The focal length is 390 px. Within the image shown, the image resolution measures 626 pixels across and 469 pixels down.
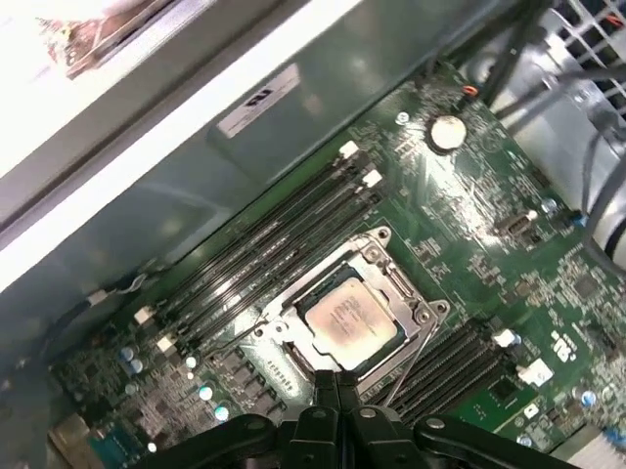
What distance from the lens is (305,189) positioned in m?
0.228

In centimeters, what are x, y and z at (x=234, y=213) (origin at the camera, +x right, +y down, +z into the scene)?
(-4.5, -1.5, 22.7)

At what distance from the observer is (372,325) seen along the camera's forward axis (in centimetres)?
22.1

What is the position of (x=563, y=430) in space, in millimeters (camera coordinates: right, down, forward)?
(150, 114, 227)

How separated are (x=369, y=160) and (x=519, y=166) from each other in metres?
0.093

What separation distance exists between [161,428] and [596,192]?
0.304 metres

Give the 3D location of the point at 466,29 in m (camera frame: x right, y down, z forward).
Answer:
(0.091, -0.123, 0.226)

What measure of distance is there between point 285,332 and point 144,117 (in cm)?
16.4

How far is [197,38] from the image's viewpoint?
81 millimetres

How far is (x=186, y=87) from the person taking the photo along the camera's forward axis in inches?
3.24

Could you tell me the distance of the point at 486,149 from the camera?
0.751ft

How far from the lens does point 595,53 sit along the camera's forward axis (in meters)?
0.220

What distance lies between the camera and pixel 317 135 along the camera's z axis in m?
0.209

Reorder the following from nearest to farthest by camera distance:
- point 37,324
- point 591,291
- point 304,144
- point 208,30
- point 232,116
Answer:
1. point 208,30
2. point 232,116
3. point 37,324
4. point 304,144
5. point 591,291

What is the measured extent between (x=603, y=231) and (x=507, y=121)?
9.0 centimetres

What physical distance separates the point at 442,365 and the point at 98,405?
0.666 ft

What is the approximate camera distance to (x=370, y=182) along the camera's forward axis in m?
0.212

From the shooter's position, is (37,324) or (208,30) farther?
(37,324)

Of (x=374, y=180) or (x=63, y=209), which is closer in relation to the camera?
(x=63, y=209)

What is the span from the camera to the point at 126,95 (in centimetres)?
8.1

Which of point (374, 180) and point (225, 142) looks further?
point (374, 180)

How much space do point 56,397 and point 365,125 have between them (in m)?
0.238

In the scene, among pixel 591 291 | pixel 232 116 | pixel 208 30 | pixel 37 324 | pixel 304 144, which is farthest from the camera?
pixel 591 291
